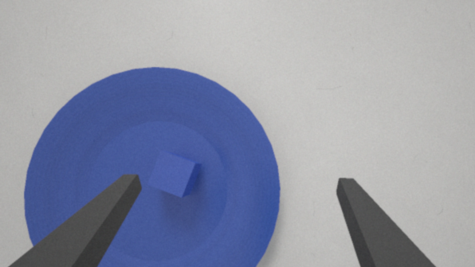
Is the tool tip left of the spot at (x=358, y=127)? Yes.
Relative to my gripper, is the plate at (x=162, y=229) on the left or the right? I'd say left.
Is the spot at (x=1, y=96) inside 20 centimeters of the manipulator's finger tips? No.
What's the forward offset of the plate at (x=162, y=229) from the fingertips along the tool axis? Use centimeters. 8 centimeters forward.
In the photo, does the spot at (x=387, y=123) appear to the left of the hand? No.
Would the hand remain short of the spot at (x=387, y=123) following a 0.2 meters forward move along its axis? No.
